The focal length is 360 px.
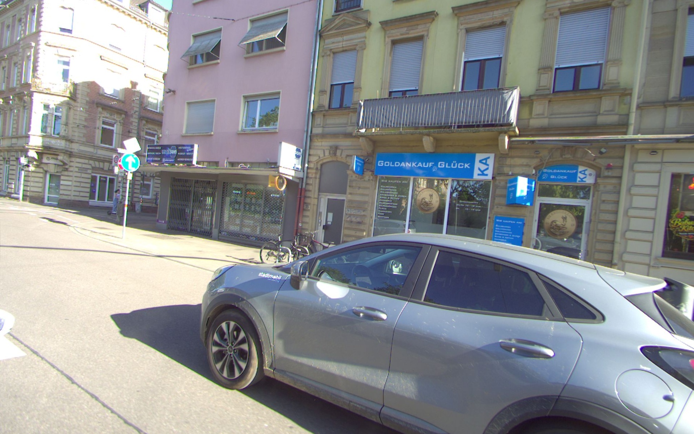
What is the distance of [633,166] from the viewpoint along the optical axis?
27.7 feet

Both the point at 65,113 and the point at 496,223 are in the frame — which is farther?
the point at 65,113

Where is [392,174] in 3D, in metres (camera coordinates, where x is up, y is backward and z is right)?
(1.63, -11.54, 1.40)

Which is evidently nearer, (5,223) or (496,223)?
(496,223)

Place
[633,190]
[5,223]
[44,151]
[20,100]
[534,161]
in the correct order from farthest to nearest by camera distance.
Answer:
[20,100]
[44,151]
[5,223]
[534,161]
[633,190]

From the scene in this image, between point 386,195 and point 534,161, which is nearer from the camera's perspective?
point 534,161

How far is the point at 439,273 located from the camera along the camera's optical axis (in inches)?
93.9

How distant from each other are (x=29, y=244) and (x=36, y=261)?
8.58ft

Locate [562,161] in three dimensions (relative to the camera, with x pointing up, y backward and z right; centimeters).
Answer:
(163, -926, 556)

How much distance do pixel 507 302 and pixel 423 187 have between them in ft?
33.6

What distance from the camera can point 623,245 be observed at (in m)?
8.52

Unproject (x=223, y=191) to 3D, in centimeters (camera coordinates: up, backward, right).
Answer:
(150, -1565, -550)

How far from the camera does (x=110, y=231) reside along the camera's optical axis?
571 inches

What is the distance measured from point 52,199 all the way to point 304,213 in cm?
2503

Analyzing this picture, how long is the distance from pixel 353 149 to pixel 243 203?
5537mm

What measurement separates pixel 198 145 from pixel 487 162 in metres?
12.9

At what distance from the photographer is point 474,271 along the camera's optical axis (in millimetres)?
2444

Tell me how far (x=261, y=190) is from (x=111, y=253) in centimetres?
605

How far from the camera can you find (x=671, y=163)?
808 centimetres

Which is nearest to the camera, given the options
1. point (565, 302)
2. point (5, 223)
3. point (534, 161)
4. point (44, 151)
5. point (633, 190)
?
point (565, 302)

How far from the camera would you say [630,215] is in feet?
27.7

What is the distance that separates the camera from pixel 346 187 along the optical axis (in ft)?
41.8

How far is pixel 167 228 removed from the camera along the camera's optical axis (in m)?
17.8
